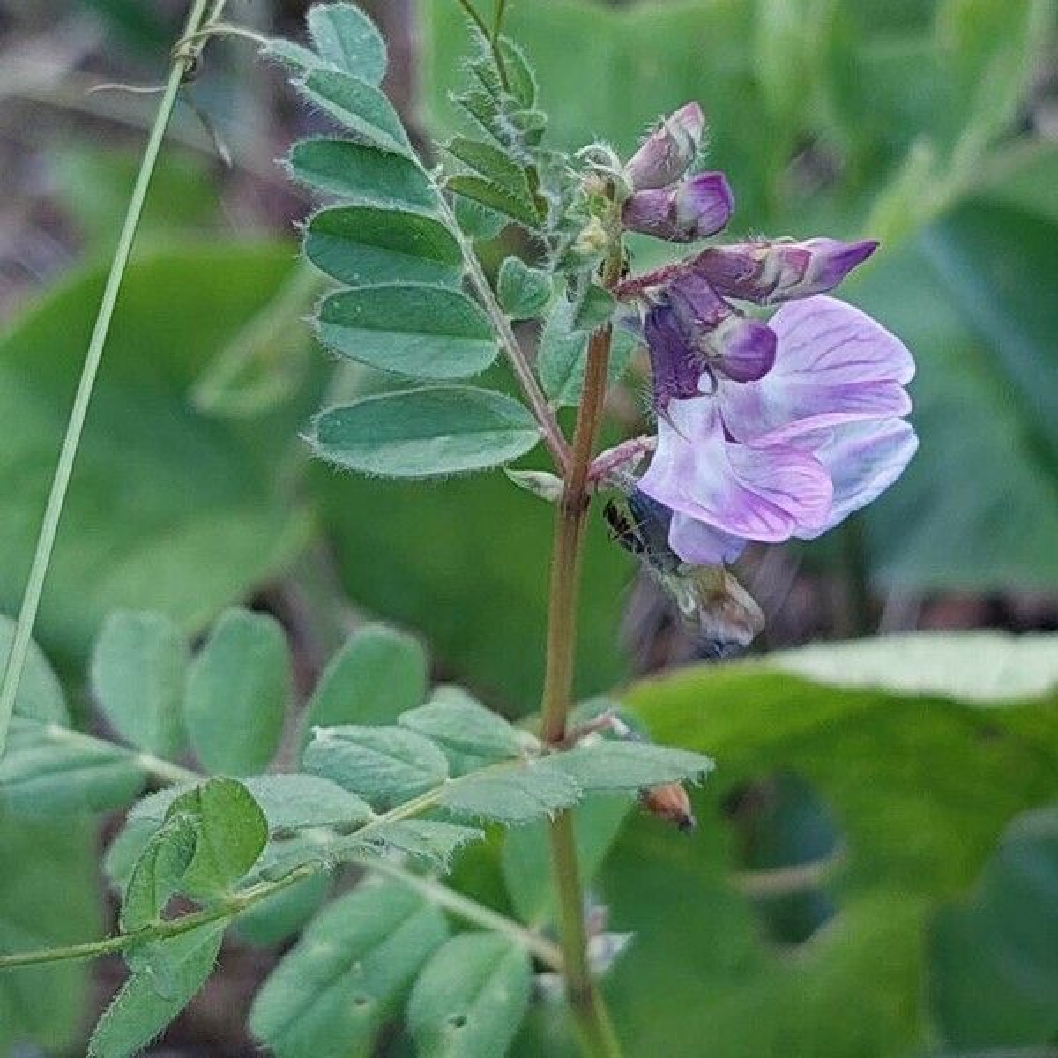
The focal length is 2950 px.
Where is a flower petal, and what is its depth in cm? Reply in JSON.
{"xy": [734, 476], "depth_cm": 21.1}
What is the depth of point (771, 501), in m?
0.210
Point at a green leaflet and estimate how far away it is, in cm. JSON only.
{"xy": [425, 432], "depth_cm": 22.7}
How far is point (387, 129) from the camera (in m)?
0.224
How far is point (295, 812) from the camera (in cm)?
22.2
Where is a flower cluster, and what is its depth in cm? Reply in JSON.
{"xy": [753, 372], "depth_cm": 20.9}
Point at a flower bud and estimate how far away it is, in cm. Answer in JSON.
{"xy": [780, 267], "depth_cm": 20.8}
